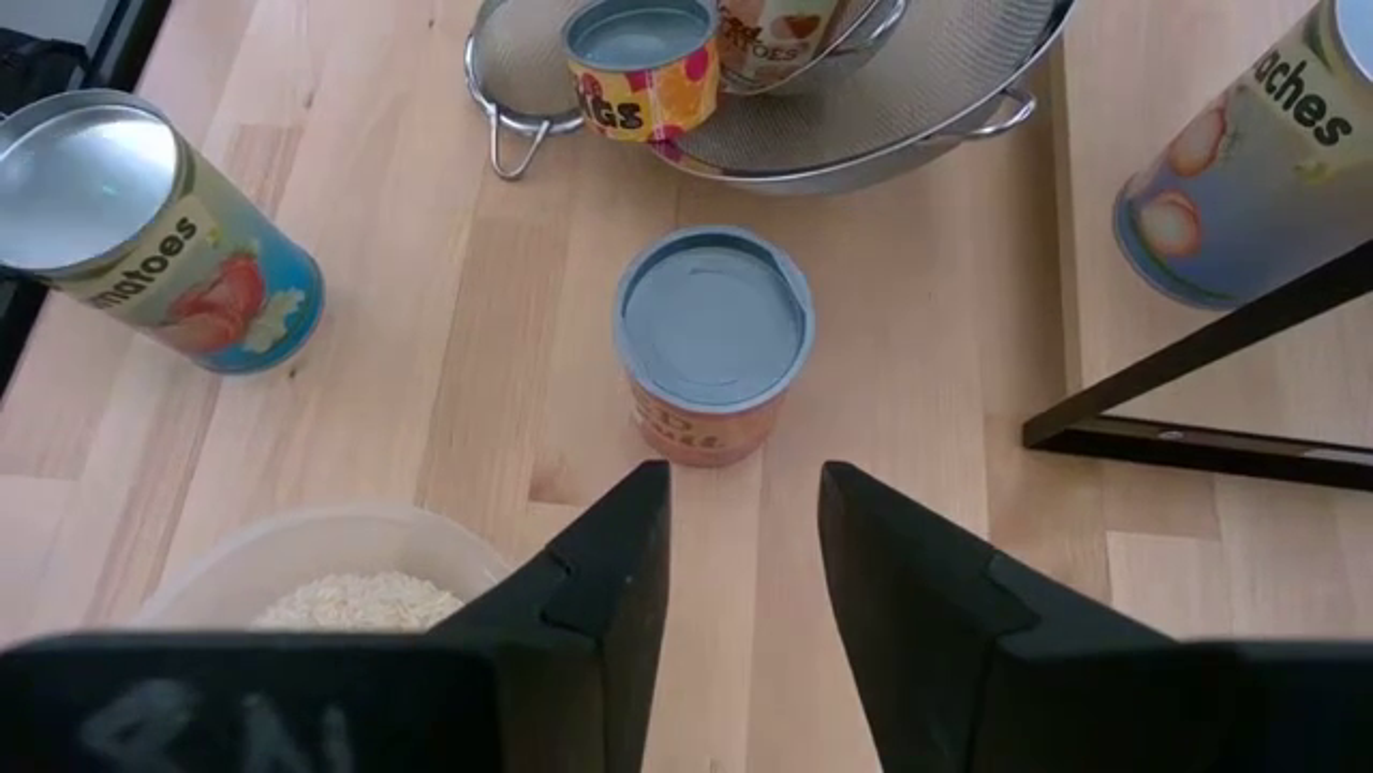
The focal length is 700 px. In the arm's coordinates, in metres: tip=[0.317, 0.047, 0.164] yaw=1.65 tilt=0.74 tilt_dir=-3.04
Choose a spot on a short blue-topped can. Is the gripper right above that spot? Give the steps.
Short blue-topped can: pixel (711, 344)
Where the gripper would land: (723, 603)
Error right in the image ≈ -0.004 m
Error up in the image ≈ 0.072 m
Image right, in the arm's axes = (cos(yaw), sin(yaw)) = (cos(1.65), sin(1.65)) = (-0.079, 0.997)
Image up, in the arm's axes = (-sin(yaw), cos(yaw)) = (-0.997, -0.079)
Move = error right * image right + error up * image up = -0.004 * (-0.079, 0.997) + 0.072 * (-0.997, -0.079) = (-0.071, -0.010) m
Target = tip + move = (0.317, 0.047) + (-0.071, -0.010) = (0.246, 0.037) m
Distance to move = sqrt((-0.071)^2 + (-0.010)^2) = 0.072 m
Lined up (within 0.02 m)? 0.072 >= 0.02, so no
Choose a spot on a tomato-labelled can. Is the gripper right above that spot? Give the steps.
Tomato-labelled can: pixel (146, 232)
Where the gripper would land: (723, 603)
Error right in the image ≈ -0.183 m
Error up in the image ≈ 0.102 m
Image right, in the arm's axes = (cos(yaw), sin(yaw)) = (cos(1.65), sin(1.65)) = (-0.079, 0.997)
Image up, in the arm's axes = (-sin(yaw), cos(yaw)) = (-0.997, -0.079)
Move = error right * image right + error up * image up = -0.183 * (-0.079, 0.997) + 0.102 * (-0.997, -0.079) = (-0.087, -0.191) m
Target = tip + move = (0.317, 0.047) + (-0.087, -0.191) = (0.230, -0.144) m
Distance to move = sqrt((-0.087)^2 + (-0.191)^2) = 0.210 m
Lined up (within 0.02 m)? 0.210 >= 0.02, so no
